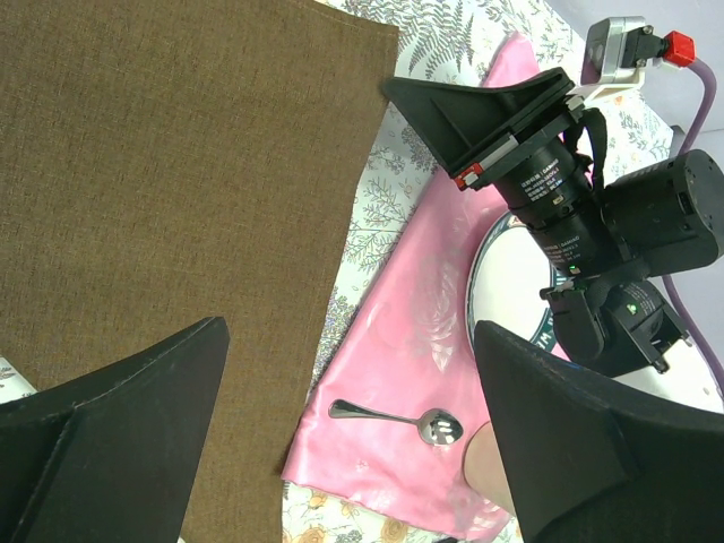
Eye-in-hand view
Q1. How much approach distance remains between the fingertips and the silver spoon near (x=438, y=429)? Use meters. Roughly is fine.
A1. 0.09 m.

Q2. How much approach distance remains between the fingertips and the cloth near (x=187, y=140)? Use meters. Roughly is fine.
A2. 0.17 m.

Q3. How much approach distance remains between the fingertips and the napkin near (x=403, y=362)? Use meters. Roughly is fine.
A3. 0.12 m.

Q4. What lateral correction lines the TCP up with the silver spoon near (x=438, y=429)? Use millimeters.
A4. 88 mm to the right.

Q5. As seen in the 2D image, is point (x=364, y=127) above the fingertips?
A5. Yes.

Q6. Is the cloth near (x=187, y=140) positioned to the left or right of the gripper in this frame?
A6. Left.

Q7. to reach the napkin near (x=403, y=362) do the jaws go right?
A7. Yes.

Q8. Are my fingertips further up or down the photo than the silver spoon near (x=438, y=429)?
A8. Up.

